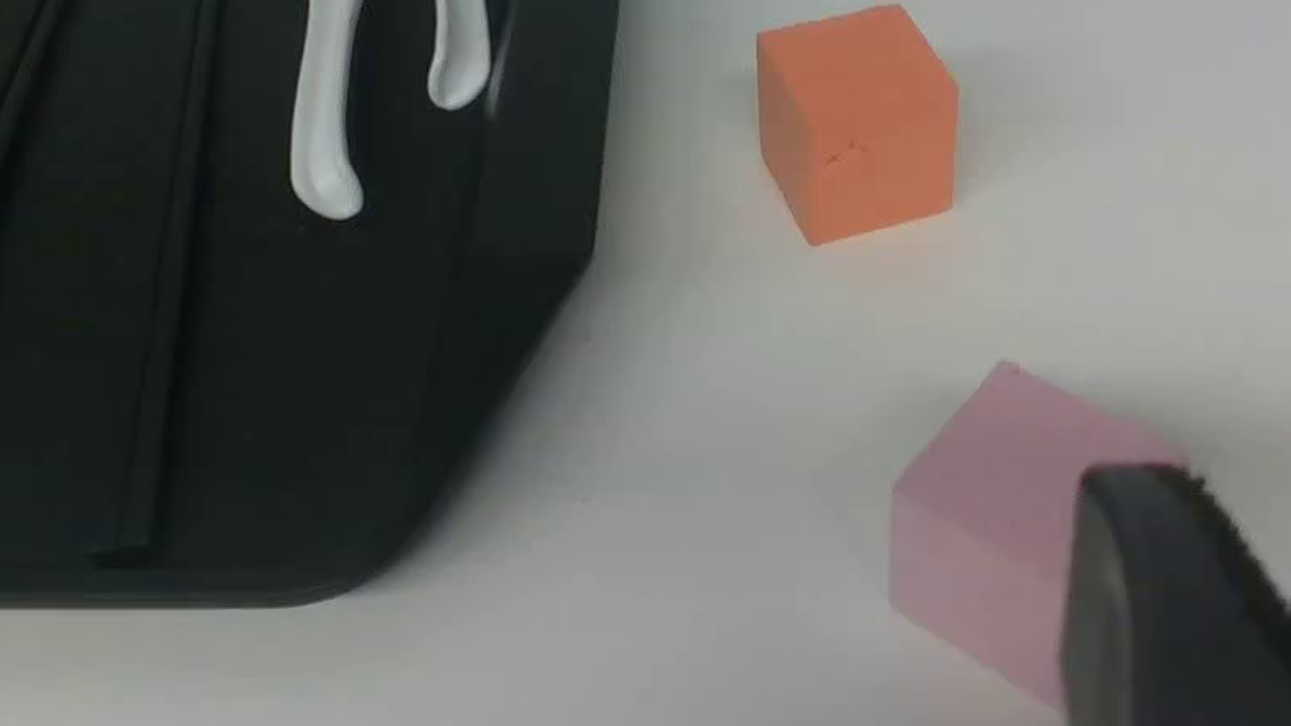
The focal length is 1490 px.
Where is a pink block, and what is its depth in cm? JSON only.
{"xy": [990, 522], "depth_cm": 22.9}
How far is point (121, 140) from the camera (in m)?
0.358
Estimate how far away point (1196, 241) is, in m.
0.305
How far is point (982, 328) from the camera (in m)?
0.294
